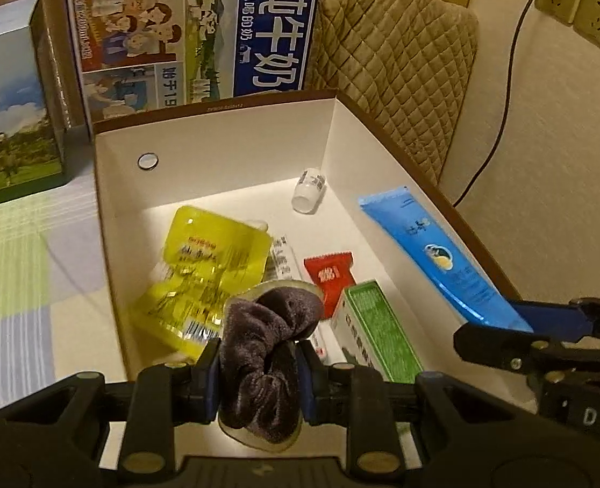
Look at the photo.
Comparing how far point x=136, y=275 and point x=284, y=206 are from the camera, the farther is point x=284, y=206.
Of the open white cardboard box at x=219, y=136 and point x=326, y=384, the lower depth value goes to point x=326, y=384.
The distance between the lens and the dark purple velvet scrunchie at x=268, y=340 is 133 millimeters.
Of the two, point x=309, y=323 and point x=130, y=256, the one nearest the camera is point x=309, y=323.
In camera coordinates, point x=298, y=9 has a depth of 404 millimeters.
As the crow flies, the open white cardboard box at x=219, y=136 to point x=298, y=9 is 185 millimeters.
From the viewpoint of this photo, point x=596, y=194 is 547 millimeters away.
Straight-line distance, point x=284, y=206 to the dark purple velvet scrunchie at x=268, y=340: 308 millimeters.
